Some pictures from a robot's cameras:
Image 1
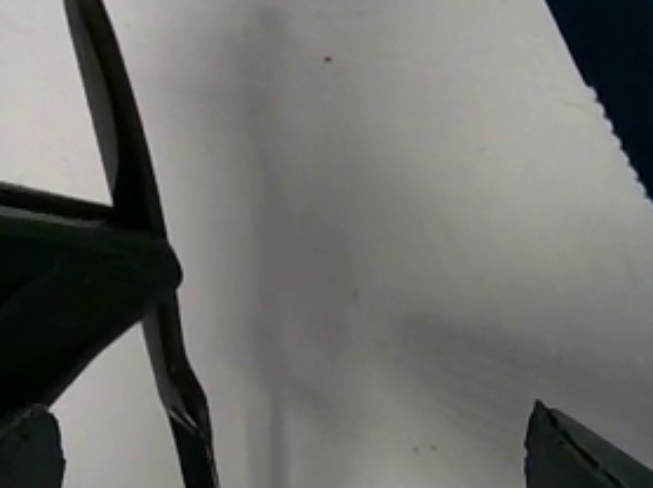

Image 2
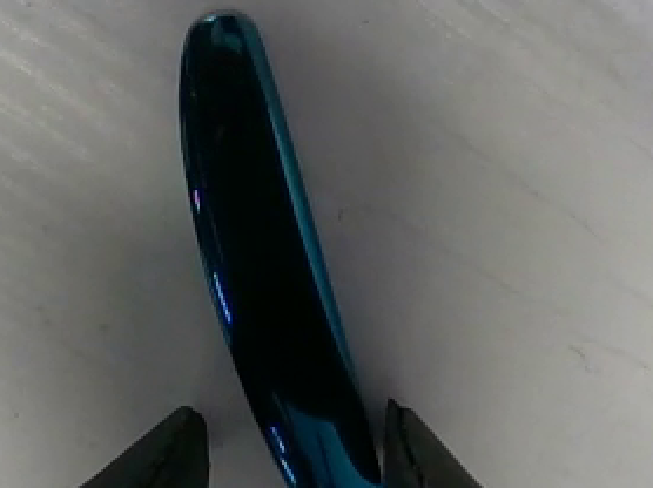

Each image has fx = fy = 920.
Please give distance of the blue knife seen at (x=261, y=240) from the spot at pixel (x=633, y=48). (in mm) 56mm.
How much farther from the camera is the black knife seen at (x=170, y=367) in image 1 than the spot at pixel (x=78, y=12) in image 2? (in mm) 111mm.
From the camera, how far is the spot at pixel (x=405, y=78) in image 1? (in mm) 195mm.
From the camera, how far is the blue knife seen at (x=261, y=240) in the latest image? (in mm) 130mm.
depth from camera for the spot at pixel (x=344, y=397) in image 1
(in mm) 240mm.
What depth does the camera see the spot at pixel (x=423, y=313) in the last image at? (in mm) 139mm.
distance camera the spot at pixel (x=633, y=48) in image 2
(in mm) 124mm.
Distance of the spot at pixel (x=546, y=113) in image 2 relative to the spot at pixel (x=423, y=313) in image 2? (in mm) 34mm.
